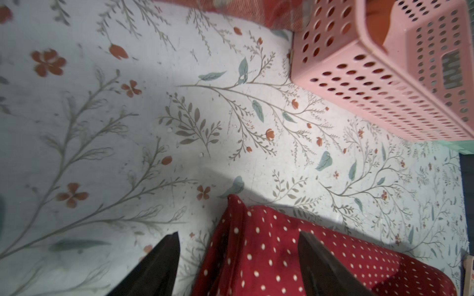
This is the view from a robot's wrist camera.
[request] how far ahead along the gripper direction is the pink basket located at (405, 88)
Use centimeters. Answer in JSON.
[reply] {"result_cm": 11.6}
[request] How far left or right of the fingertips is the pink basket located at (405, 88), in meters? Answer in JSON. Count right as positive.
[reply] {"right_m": 0.174}
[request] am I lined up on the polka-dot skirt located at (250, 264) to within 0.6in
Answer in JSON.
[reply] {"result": false}
